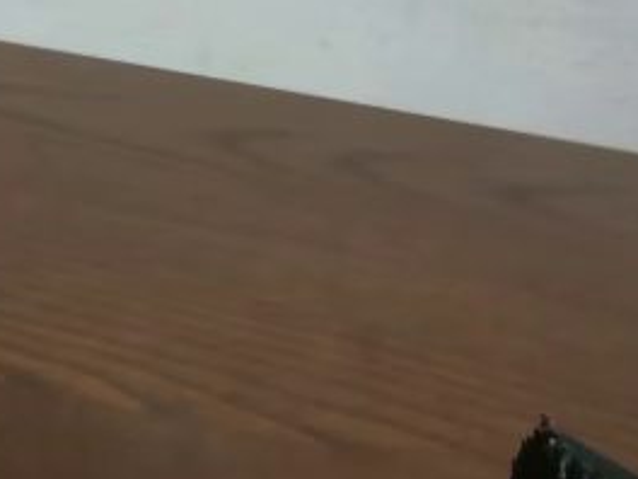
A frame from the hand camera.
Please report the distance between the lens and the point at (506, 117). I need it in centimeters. Approx. 63.5 cm
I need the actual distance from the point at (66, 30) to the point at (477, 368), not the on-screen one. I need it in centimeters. Approx. 40.0 cm
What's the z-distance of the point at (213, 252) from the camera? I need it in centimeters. Approx. 42.2 cm
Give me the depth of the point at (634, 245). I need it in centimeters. Approx. 52.6 cm
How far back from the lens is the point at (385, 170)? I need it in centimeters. Approx. 54.1 cm
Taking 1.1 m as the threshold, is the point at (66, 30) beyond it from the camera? No
